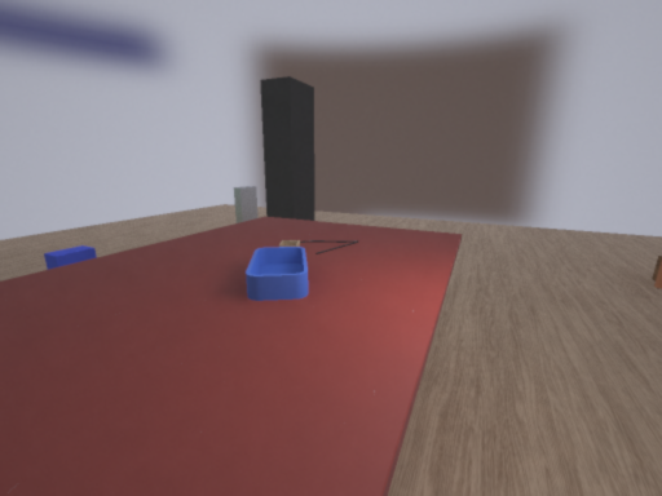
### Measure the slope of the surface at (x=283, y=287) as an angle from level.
approx. 90°

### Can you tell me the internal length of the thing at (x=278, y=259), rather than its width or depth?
approx. 23.3 cm

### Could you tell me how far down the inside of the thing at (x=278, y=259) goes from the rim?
approx. 5.0 cm

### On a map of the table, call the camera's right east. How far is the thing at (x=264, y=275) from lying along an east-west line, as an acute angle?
approx. 83°

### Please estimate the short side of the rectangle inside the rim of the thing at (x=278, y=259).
approx. 12.5 cm

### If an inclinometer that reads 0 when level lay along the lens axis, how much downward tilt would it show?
approx. 15°

